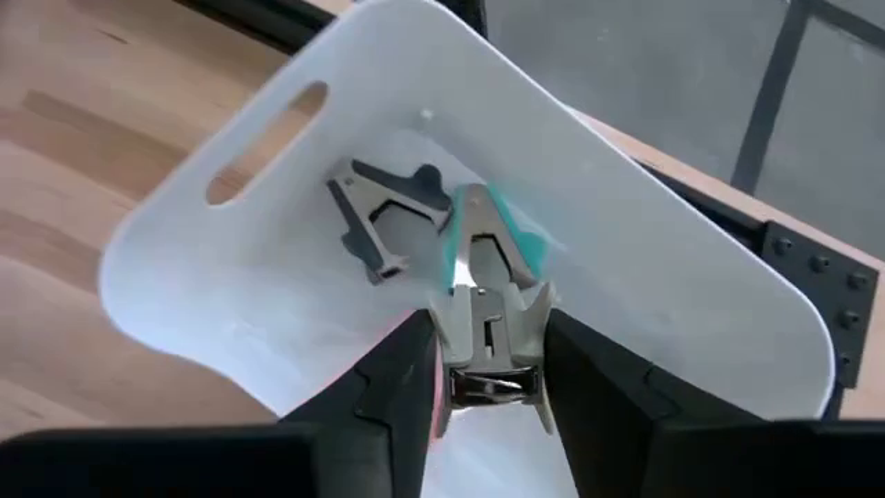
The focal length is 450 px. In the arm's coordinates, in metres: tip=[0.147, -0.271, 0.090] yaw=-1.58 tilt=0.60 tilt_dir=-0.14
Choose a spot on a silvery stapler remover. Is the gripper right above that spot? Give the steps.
Silvery stapler remover: pixel (481, 321)
Going straight down, the gripper lands at: (494, 324)
Gap right in the picture ~ -0.004 m
Gap up in the picture ~ 0.000 m
Picture right, in the arm's axes = (cos(yaw), sin(yaw)) = (cos(-1.58), sin(-1.58)) = (-0.009, -1.000)
Picture up, in the arm's axes = (-sin(yaw), cos(yaw)) = (1.000, -0.009)
Move = gap right * picture right + gap up * picture up = -0.004 * (-0.009, -1.000) + 0.000 * (1.000, -0.009) = (0.000, 0.004) m
New position = tip + move = (0.147, -0.271) + (0.000, 0.004) = (0.147, -0.267) m
Length of the move = sqrt(0.000**2 + 0.004**2) = 0.004 m
Lined up (within 0.02 m)? 0.004 < 0.02, so yes
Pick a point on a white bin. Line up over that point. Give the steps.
White bin: pixel (650, 263)
Going straight down, the gripper lands at: (494, 324)
Gap right in the picture ~ 0.076 m
Gap up in the picture ~ 0.028 m
Picture right, in the arm's axes = (cos(yaw), sin(yaw)) = (cos(-1.58), sin(-1.58)) = (-0.009, -1.000)
Picture up, in the arm's axes = (-sin(yaw), cos(yaw)) = (1.000, -0.009)
Move = gap right * picture right + gap up * picture up = 0.076 * (-0.009, -1.000) + 0.028 * (1.000, -0.009) = (0.027, -0.076) m
New position = tip + move = (0.147, -0.271) + (0.027, -0.076) = (0.174, -0.347) m
Length of the move = sqrt(0.027**2 + (-0.076)**2) = 0.081 m
Lined up before moving (within 0.02 m)? 0.081 >= 0.02, so no
